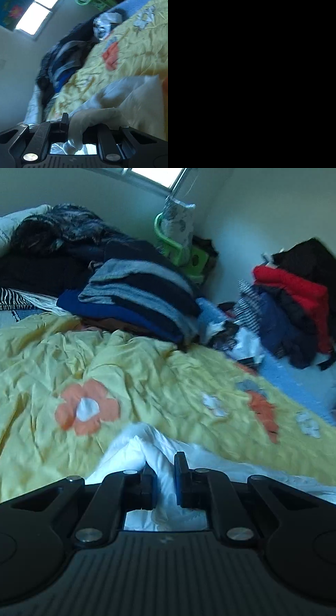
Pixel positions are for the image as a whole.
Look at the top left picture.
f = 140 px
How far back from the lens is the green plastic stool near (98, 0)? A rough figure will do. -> About 167 cm from the camera.
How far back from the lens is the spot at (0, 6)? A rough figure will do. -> About 168 cm from the camera.
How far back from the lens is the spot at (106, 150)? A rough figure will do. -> About 6 cm from the camera.
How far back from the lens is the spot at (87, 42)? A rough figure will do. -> About 80 cm from the camera.
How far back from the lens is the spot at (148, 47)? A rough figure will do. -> About 34 cm from the camera.
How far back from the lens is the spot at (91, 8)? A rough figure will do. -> About 212 cm from the camera.
